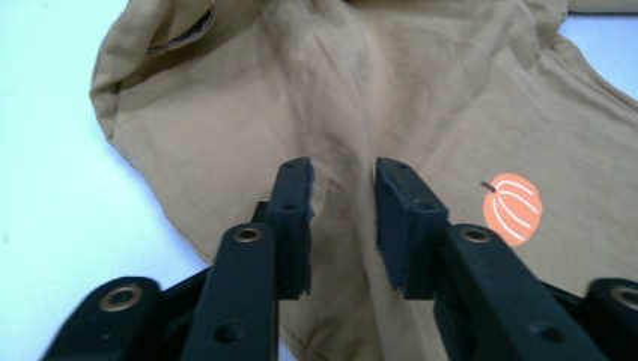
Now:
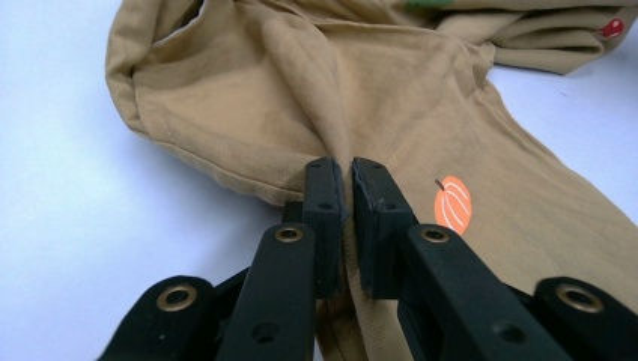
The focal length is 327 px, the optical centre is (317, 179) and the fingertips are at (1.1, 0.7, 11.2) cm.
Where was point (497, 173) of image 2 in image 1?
[578, 154]
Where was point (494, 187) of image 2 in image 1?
[575, 172]
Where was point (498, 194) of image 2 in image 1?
[582, 181]
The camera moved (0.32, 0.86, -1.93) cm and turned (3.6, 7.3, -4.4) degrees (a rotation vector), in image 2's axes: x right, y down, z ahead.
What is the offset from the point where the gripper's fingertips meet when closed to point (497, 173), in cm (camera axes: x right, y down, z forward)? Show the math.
Match in image 1: (578, 154)
Lens distortion: small
Without the rotation = (578, 154) rotated by (-3.6, -7.3, 4.4) degrees = (516, 193)
Shift in y = 193 - 173 = 20 px
Pixels from centre = 193 - 179 = 14 px
Depth = (focal length × move down - pixels from centre × move ahead) / shift = (327 × 0.86 - 14 × (-1.93)) / 20 = (281.22 - (-27.02)) / 20 = 308.24 / 20 = 15.4 cm
Right of the camera = (x - centre x) × depth / focal length = (497 - 317) × 15.4 / 327 = 8.5 cm
Down from the camera = (y - centre y) × depth / focal length = (173 - 179) × 15.4 / 327 = -0.3 cm
Offset = (right, down, depth) - fingertips = (8.5, -0.3, 15.4) - (1.1, 0.7, 11.2) = (7.4, -1.0, 4.2) cm
Is that point where the fingertips would close? no
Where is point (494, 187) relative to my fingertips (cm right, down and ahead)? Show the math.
Match in image 1: (575, 172)
Lens distortion: small
Without the rotation = (575, 172) rotated by (-3.6, -7.3, 4.4) degrees = (513, 209)
Shift in y = 209 - 187 = 22 px
Pixels from centre = 209 - 179 = 30 px
Depth = (focal length × move down - pixels from centre × move ahead) / shift = (327 × 0.86 - 30 × (-1.93)) / 22 = (281.22 - (-57.9)) / 22 = 339.12 / 22 = 15.4 cm
Right of the camera = (x - centre x) × depth / focal length = (494 - 317) × 15.4 / 327 = 8.3 cm
Down from the camera = (y - centre y) × depth / focal length = (187 - 179) × 15.4 / 327 = 0.4 cm
Offset = (right, down, depth) - fingertips = (8.3, 0.4, 15.4) - (1.1, 0.7, 11.2) = (7.2, -0.3, 4.2) cm
Is that point where the fingertips would close? no
